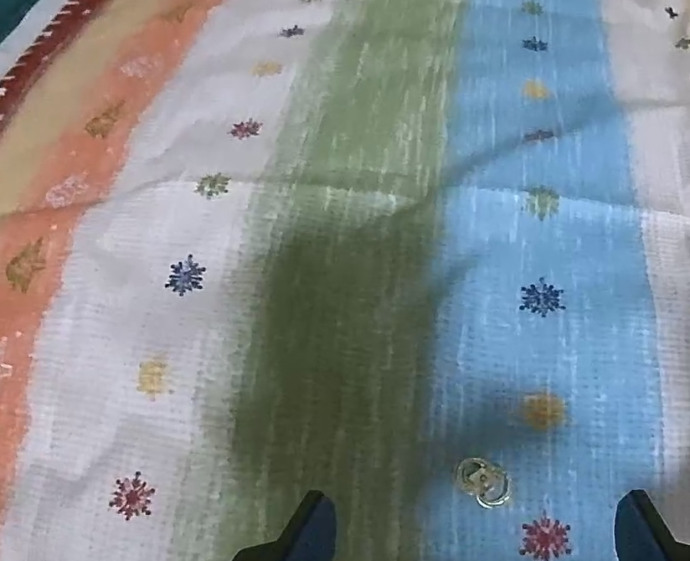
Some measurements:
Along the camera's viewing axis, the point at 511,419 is 21.1 cm out.
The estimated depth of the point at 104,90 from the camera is 38.5 cm.
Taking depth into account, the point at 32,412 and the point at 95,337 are 5.5 cm apart.
